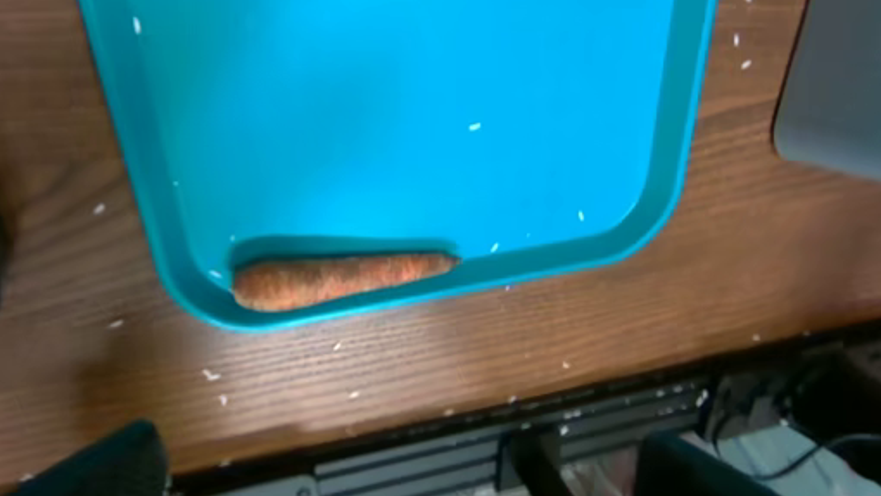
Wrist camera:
Prompt: What translation, sideways and vertical only, points the jaws at the teal tray near (418, 94) (centimetres)? Tell me briefly.
Response: Approximately 0.9 cm right and 1.8 cm up.

Prompt: Is the carrot near (275, 286) left or right of the robot hand? Tell me briefly.
Response: It's left for the carrot near (275, 286).

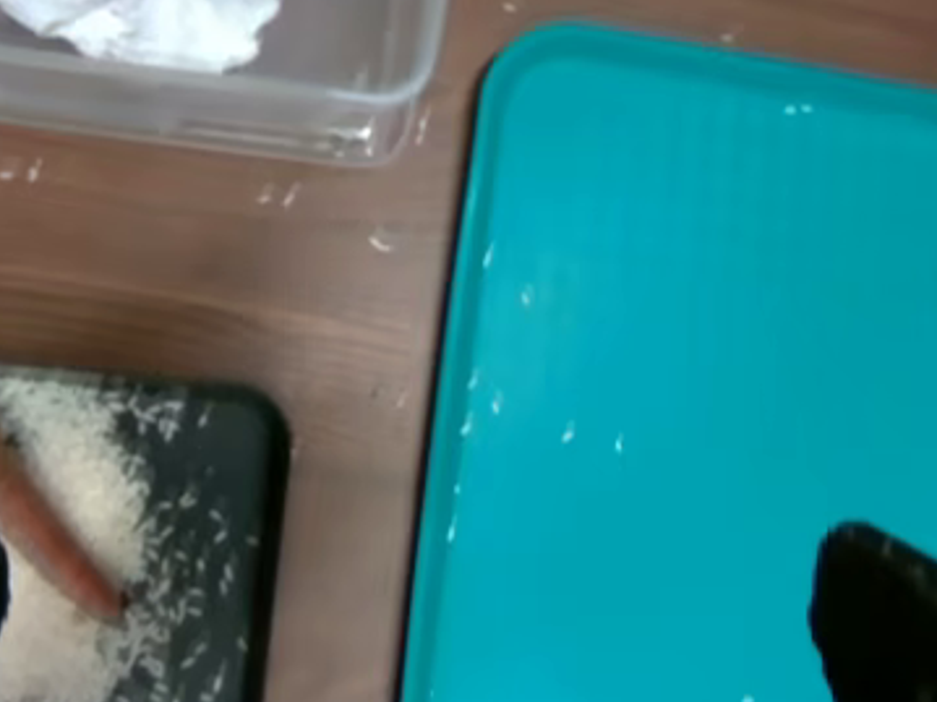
Prompt: Is the teal tray near (732, 366) left or right of the robot hand? Tell me briefly.
Response: It's right for the teal tray near (732, 366).

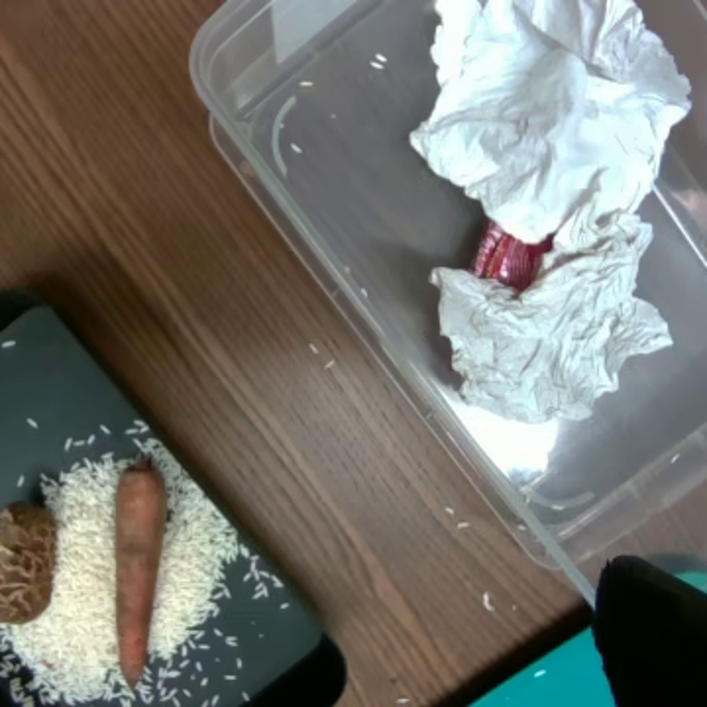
Prompt: Is the white rice near (63, 645) left or right of the robot hand? Tell me briefly.
Response: It's left for the white rice near (63, 645).

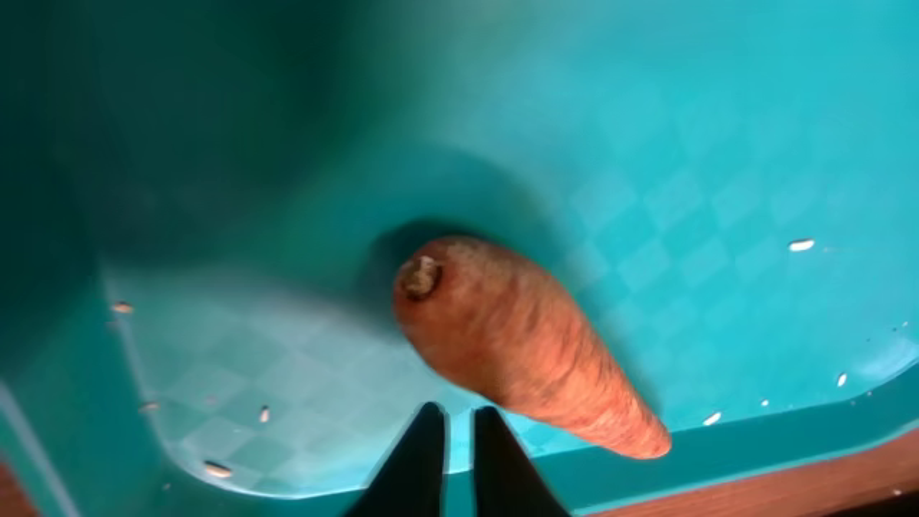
Prompt: Is the teal tray near (250, 141) left or right of the robot hand? Tell me briefly.
Response: It's left for the teal tray near (250, 141).

